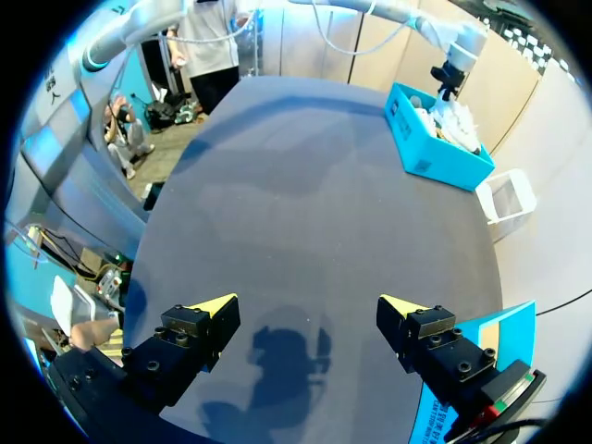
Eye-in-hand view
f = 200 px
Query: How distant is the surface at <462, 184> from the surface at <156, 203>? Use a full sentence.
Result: The Euclidean distance from the surface at <156, 203> to the surface at <462, 184> measures 0.882m.
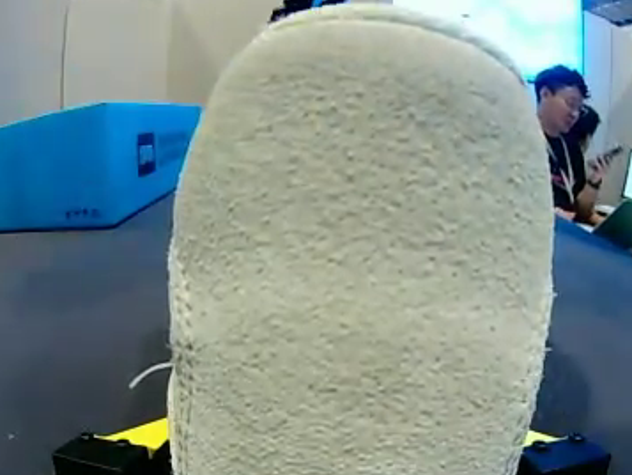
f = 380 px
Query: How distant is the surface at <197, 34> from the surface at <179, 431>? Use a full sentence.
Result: The Euclidean distance from the surface at <179, 431> to the surface at <197, 34> measures 2.803m.
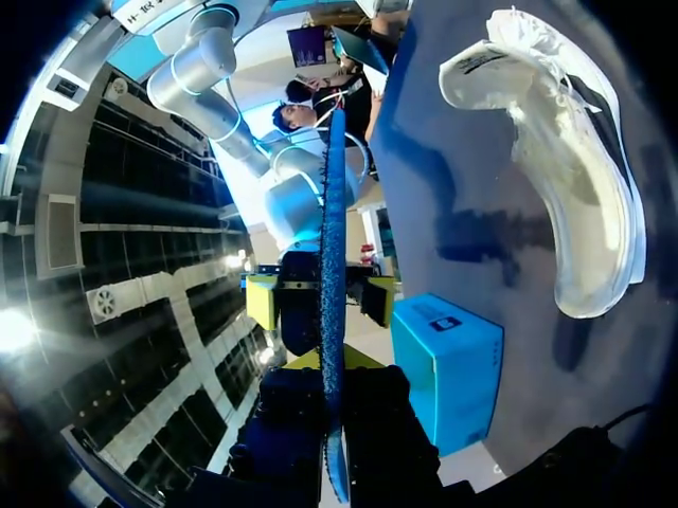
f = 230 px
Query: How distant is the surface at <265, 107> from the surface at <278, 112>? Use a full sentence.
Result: The Euclidean distance from the surface at <278, 112> to the surface at <265, 107> measures 0.294m.
